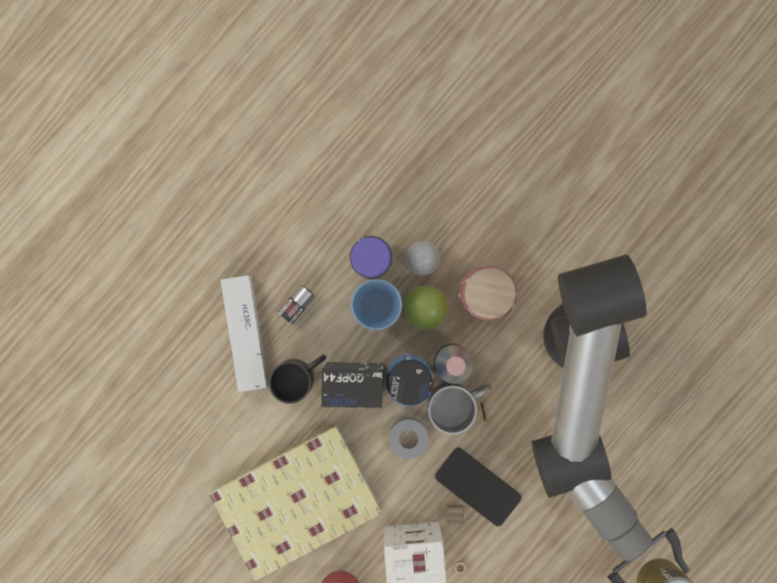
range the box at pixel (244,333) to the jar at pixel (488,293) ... 0.41 meters
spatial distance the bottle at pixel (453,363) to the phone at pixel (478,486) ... 0.26 meters
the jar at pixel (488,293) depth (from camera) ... 1.97 meters
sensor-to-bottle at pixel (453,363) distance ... 1.98 meters
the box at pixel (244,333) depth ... 2.07 meters
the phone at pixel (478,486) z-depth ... 2.11 meters
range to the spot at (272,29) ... 2.11 meters
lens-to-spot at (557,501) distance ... 2.11 meters
